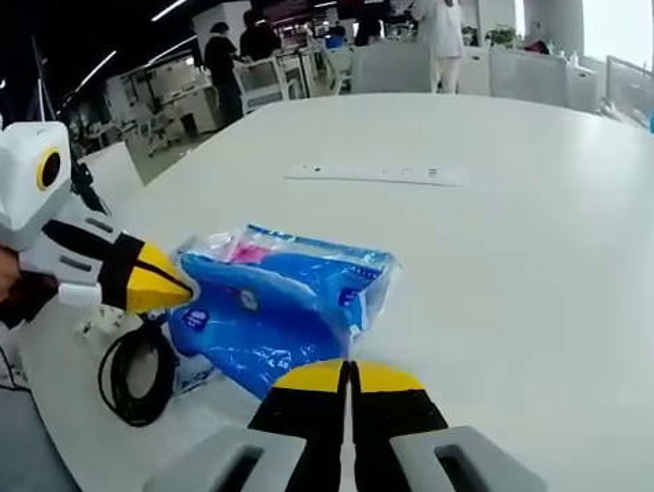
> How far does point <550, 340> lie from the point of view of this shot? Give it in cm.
about 18.8cm
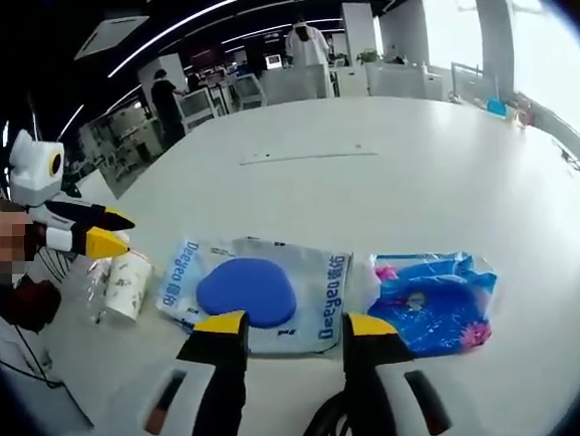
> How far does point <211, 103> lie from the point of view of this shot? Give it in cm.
about 228.7cm
